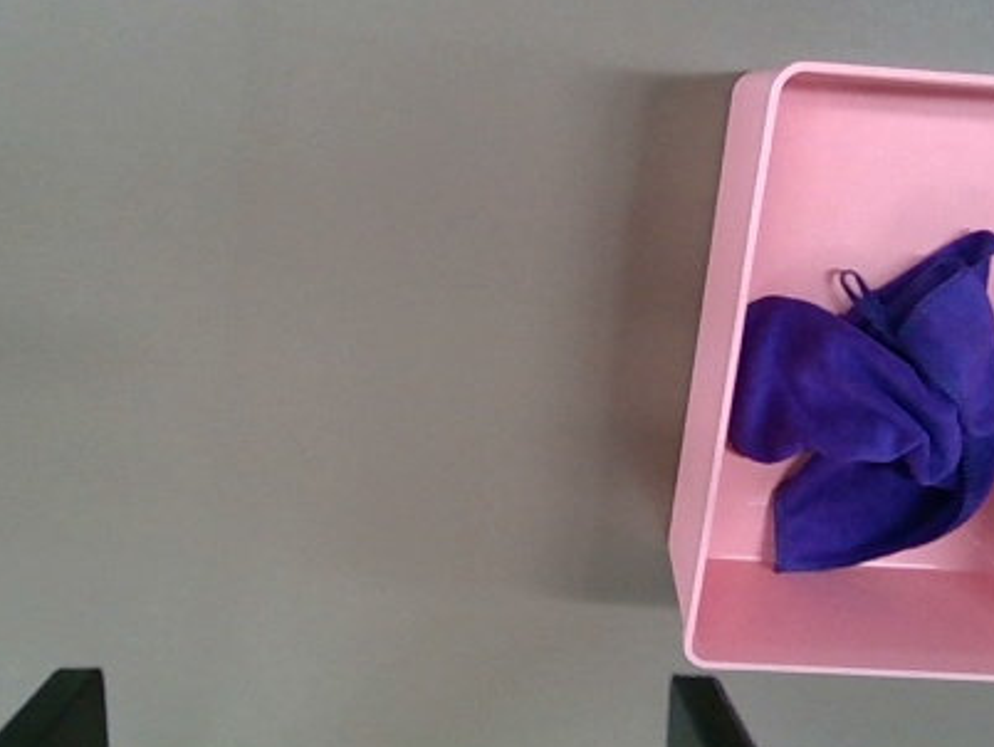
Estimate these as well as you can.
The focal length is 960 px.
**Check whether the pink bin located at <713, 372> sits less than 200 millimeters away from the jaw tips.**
no

